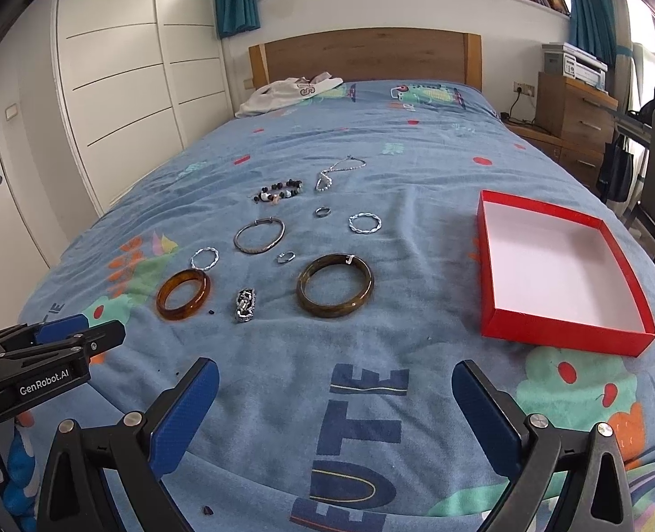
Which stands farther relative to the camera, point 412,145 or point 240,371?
point 412,145

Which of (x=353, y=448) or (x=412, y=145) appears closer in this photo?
(x=353, y=448)

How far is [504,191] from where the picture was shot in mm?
377

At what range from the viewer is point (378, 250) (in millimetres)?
290

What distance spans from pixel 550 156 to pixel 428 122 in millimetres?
1112

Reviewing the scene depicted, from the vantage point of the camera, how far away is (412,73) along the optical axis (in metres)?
1.39

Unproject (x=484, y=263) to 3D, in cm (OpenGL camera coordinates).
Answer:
(15.0, 0.4, -23.2)

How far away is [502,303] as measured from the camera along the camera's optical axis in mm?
220

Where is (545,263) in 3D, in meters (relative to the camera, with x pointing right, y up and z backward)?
(0.253, 0.007, -0.248)

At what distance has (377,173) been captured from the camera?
450 millimetres

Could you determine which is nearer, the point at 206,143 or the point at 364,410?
the point at 364,410

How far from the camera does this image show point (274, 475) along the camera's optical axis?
14.7 cm

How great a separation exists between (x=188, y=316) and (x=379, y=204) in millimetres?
274

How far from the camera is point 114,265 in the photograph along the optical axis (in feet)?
1.21

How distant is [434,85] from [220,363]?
156.7 centimetres

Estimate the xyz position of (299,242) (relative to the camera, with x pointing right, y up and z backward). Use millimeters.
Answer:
(-33, 28, -326)

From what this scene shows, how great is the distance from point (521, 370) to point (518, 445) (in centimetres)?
15.6

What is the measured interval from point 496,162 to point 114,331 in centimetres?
68.0

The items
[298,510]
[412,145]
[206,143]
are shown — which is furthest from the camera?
[206,143]

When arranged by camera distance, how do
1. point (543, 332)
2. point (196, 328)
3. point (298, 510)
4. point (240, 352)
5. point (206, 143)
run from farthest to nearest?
point (206, 143) > point (196, 328) > point (240, 352) > point (543, 332) > point (298, 510)

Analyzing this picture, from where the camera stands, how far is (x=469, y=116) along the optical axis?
36.68 inches

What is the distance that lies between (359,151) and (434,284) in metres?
0.41

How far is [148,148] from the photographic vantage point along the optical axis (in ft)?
3.74
